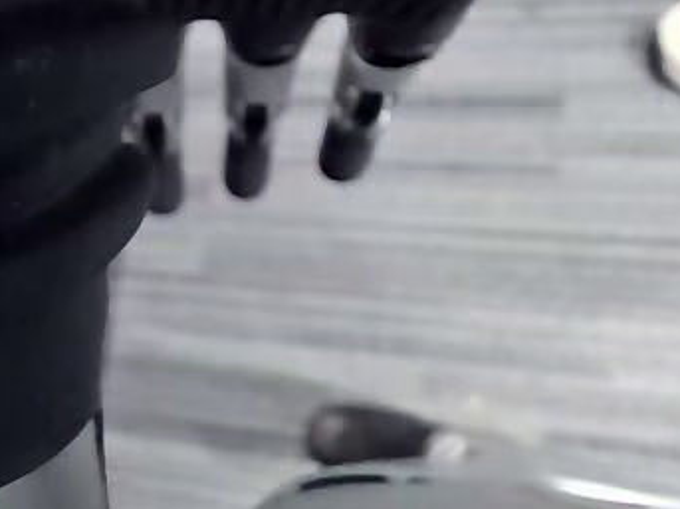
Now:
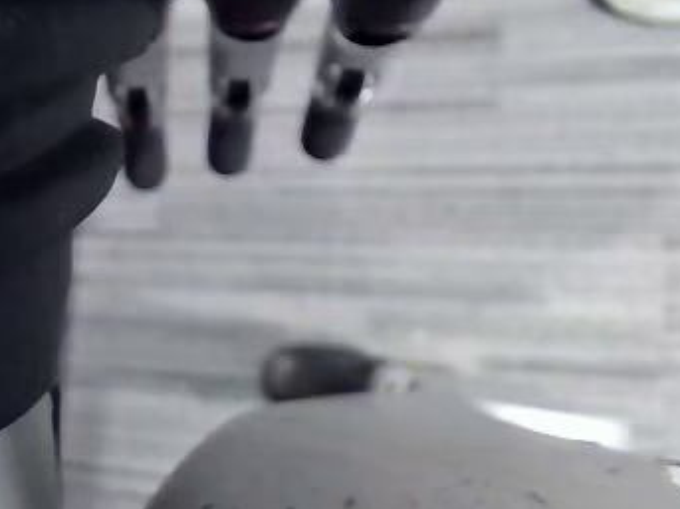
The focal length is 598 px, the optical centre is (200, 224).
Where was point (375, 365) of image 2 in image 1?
[430, 430]
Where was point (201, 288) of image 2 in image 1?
[246, 338]
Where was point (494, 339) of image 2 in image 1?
[555, 412]
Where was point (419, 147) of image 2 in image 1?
[478, 209]
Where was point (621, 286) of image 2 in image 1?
out of view
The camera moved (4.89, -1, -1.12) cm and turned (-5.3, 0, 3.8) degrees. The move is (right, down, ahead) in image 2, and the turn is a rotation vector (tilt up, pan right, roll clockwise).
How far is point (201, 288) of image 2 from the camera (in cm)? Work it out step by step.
In image 1: (246, 338)
Lens distortion: small
Without the rotation = (246, 338) rotated by (5.3, 0, -3.8) degrees = (251, 278)
Disparity in x = 251 - 201 = 50 px
Pixels from centre = 251 - 200 = 51 px
Depth = (focal length * move right - pixels from centre * move ahead) / disparity = (598 * 4.89 - 51 * (-1.12)) / 50 = (2924.22 - (-57.12)) / 50 = 2981.34 / 50 = 59.6 cm
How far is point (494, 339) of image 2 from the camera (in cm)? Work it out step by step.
In image 1: (555, 412)
Lens distortion: small
Without the rotation = (555, 412) rotated by (5.3, 0, -3.8) degrees = (557, 330)
Disparity in x = 557 - 494 = 63 px
Pixels from centre = 557 - 200 = 357 px
Depth = (focal length * move right - pixels from centre * move ahead) / disparity = (598 * 4.89 - 357 * (-1.12)) / 63 = (2924.22 - (-399.84)) / 63 = 3324.06 / 63 = 52.8 cm
